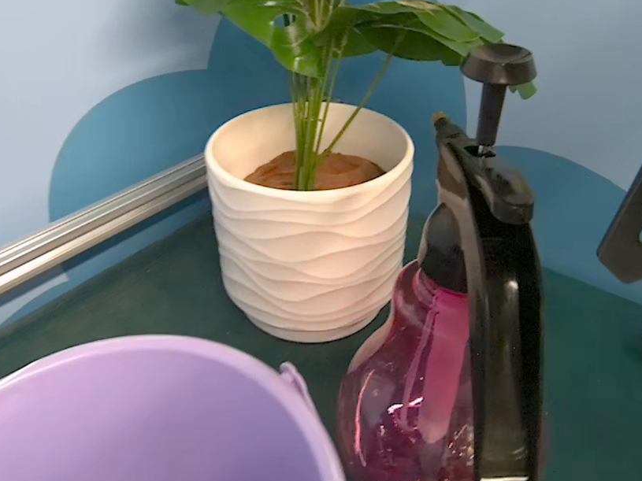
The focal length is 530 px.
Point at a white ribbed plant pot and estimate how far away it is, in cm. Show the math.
Location: (309, 249)
Opposite edges: (212, 216), (406, 232)
Span in the image = √((406 − 212)² + (232 − 216)²) = 195 px
Actual span ≈ 17.4 cm
Depth = focal length × actual span / span in the image = 530 × 17.4 / 195 = 47.3 cm
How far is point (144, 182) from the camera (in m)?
0.617
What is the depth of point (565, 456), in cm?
41.3
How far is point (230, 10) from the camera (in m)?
0.413
